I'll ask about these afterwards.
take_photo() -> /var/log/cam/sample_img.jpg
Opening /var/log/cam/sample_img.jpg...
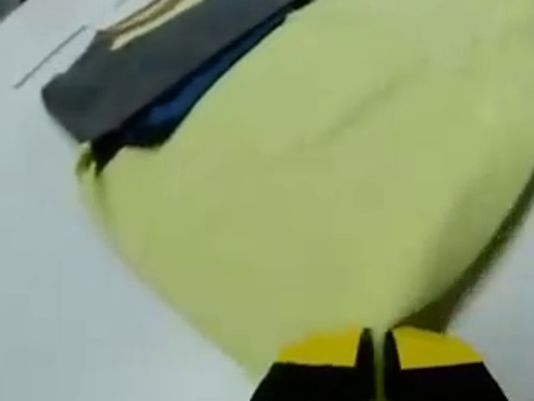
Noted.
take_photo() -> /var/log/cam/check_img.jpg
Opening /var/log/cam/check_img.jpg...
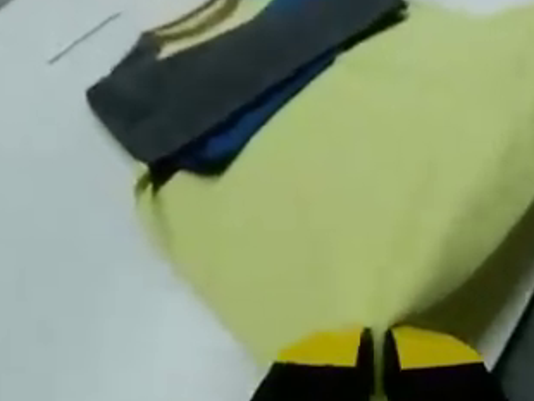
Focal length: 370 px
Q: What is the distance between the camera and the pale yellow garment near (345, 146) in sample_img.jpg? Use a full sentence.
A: The pale yellow garment near (345, 146) in sample_img.jpg appears at a camera distance of 190mm.
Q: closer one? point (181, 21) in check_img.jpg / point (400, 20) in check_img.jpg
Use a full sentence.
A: Comparing point (181, 21) in check_img.jpg with point (400, 20) in check_img.jpg, the nearer to the camera is point (400, 20) in check_img.jpg.
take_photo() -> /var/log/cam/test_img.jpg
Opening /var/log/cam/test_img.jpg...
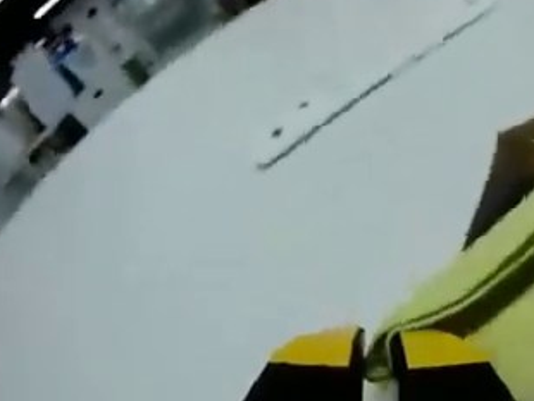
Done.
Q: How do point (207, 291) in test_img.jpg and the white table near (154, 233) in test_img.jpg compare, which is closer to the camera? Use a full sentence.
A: Looking at point (207, 291) in test_img.jpg and the white table near (154, 233) in test_img.jpg, the camera sits closer to point (207, 291) in test_img.jpg.
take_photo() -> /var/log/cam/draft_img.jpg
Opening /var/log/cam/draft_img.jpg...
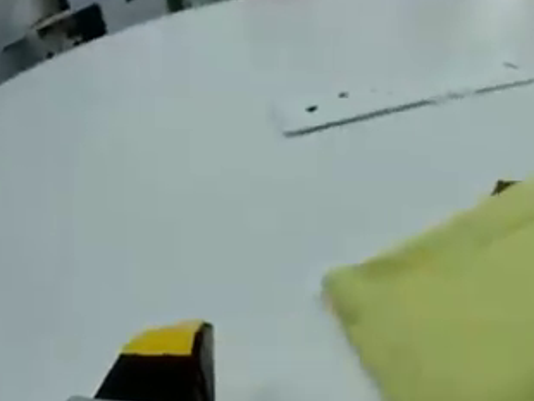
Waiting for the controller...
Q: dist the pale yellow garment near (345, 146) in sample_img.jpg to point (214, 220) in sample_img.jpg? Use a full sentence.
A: The actual distance between the pale yellow garment near (345, 146) in sample_img.jpg and point (214, 220) in sample_img.jpg is close to 79mm.
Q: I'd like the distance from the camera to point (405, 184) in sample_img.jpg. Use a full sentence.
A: Point (405, 184) in sample_img.jpg appears at a camera distance of 166mm.
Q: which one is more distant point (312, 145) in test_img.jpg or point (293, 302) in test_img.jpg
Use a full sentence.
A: Between point (312, 145) in test_img.jpg and point (293, 302) in test_img.jpg, the object deeper in the scene is point (312, 145) in test_img.jpg.
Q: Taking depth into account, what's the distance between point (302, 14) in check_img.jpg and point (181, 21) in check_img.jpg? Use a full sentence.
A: A straight line from point (302, 14) in check_img.jpg to point (181, 21) in check_img.jpg would be 145mm long.
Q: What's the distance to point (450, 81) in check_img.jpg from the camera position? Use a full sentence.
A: The distance between the lens and point (450, 81) in check_img.jpg is 219mm.
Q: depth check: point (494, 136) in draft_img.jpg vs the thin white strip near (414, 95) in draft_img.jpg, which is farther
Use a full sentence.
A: Looking at point (494, 136) in draft_img.jpg and the thin white strip near (414, 95) in draft_img.jpg, the one further back is the thin white strip near (414, 95) in draft_img.jpg.
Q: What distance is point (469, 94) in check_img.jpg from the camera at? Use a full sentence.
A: In camera coordinates, point (469, 94) in check_img.jpg has a depth of 204mm.
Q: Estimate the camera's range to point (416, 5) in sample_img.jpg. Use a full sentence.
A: The distance between the lens and point (416, 5) in sample_img.jpg is 257mm.
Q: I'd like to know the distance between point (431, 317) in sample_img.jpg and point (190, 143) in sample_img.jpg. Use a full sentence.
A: A string stretched from point (431, 317) in sample_img.jpg to point (190, 143) in sample_img.jpg would measure 166mm.
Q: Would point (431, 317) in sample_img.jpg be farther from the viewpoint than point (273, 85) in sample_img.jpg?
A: no
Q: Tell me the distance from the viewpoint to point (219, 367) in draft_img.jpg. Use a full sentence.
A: The depth at point (219, 367) in draft_img.jpg is 162mm.
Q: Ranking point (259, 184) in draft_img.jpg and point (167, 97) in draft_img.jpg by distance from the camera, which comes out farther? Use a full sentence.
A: Of the pair point (259, 184) in draft_img.jpg and point (167, 97) in draft_img.jpg, the one farther out is point (167, 97) in draft_img.jpg.
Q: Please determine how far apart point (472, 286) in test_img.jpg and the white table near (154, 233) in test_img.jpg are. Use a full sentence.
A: The distance from point (472, 286) in test_img.jpg to the white table near (154, 233) in test_img.jpg is 244mm.
